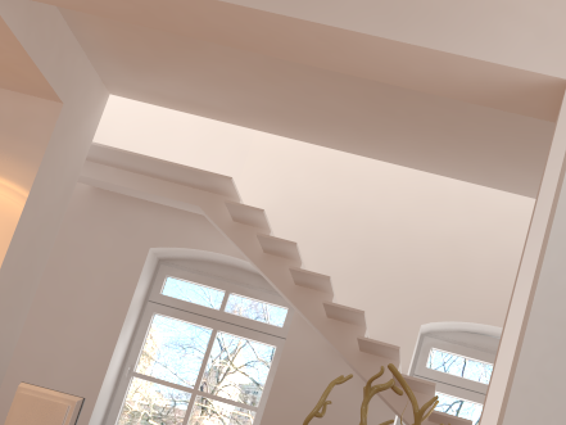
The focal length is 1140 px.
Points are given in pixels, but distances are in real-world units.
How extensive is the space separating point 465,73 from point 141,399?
6.57 meters

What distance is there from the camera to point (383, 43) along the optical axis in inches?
212

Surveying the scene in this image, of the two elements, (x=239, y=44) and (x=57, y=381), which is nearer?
(x=239, y=44)

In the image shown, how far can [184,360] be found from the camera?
11.2 metres

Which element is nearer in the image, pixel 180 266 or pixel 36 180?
pixel 36 180

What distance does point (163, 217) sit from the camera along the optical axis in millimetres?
9410

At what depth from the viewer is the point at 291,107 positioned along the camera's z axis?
7.60 metres

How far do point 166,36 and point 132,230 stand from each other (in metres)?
2.64

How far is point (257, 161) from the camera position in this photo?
9.47m

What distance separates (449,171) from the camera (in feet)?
25.7

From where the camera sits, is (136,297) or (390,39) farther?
(136,297)

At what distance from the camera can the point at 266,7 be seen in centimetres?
545

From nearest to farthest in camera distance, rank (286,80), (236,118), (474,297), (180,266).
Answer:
(286,80), (236,118), (474,297), (180,266)

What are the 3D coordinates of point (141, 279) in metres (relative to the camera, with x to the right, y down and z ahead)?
(-1.15, 0.55, 9.33)

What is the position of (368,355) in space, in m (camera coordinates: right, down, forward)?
(0.62, 1.03, 8.18)

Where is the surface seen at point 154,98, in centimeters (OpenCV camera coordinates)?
(-92, -82, 824)

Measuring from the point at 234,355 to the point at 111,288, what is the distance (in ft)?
7.28

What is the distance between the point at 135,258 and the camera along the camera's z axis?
9.32 metres

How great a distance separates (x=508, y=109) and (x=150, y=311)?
183 inches

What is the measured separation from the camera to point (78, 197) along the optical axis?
9.55 m

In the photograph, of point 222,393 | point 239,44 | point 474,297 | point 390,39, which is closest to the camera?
point 390,39

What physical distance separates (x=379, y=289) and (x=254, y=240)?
3.77 feet

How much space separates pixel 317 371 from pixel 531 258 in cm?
415
